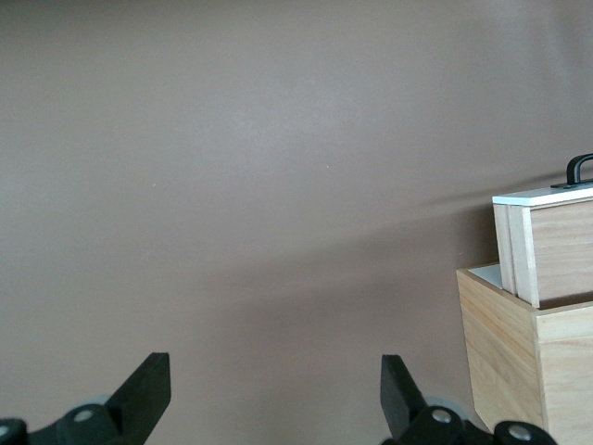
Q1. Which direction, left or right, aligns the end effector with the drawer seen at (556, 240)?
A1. Right.

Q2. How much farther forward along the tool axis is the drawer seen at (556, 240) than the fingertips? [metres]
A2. Approx. 0.268 m.

